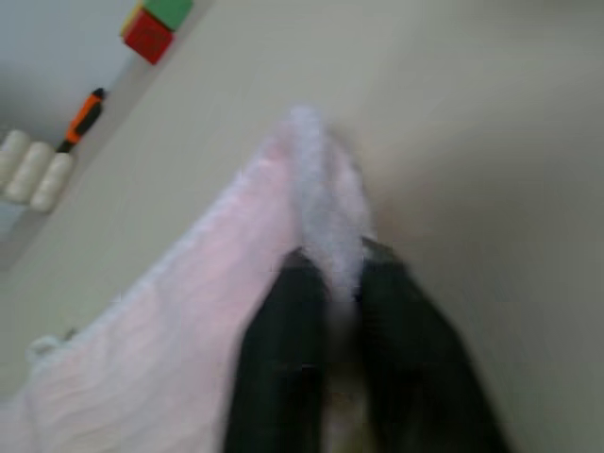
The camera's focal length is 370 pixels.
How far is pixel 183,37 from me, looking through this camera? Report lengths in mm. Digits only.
387
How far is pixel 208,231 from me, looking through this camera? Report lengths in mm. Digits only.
156
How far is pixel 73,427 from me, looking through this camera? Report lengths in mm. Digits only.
174
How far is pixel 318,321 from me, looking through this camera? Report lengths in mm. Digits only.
64
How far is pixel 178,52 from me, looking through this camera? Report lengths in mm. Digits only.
376
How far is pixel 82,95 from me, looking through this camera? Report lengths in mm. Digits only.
561
